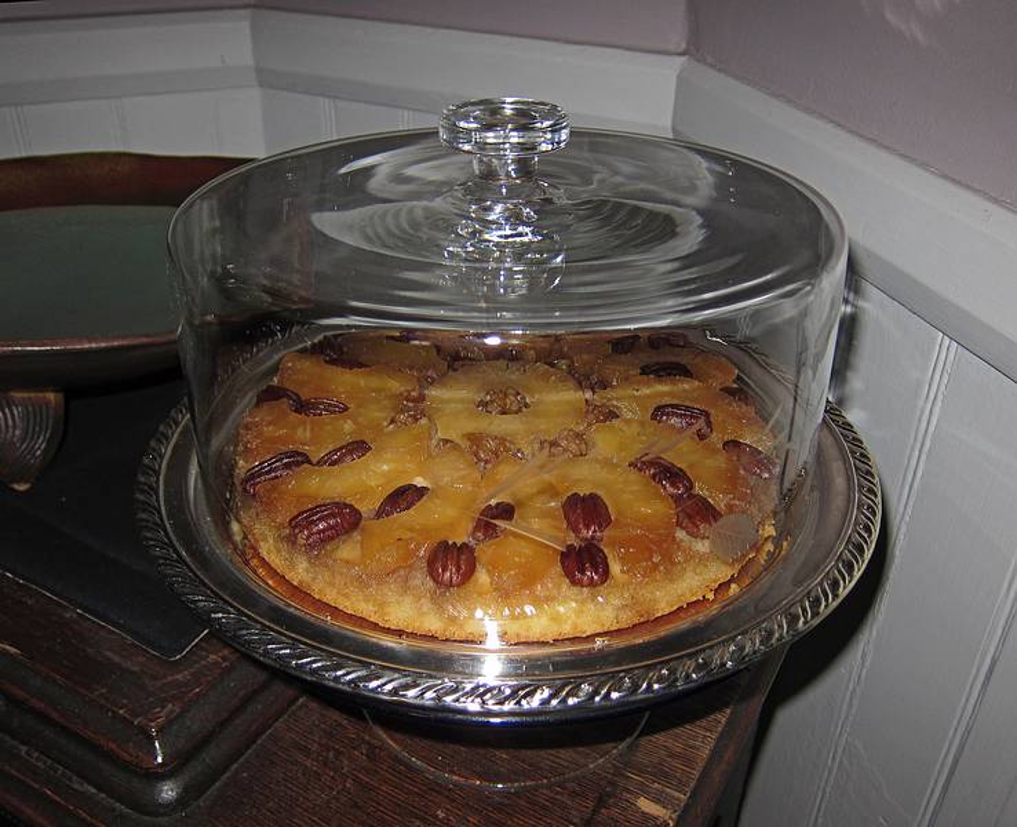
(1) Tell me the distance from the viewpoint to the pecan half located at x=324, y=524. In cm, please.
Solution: 67.3 cm or so.
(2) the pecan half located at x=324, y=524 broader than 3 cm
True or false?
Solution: False
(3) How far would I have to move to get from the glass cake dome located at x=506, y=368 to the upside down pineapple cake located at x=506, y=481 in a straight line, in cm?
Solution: approx 6.6 cm
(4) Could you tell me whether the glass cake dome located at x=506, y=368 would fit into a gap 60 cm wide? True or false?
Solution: True
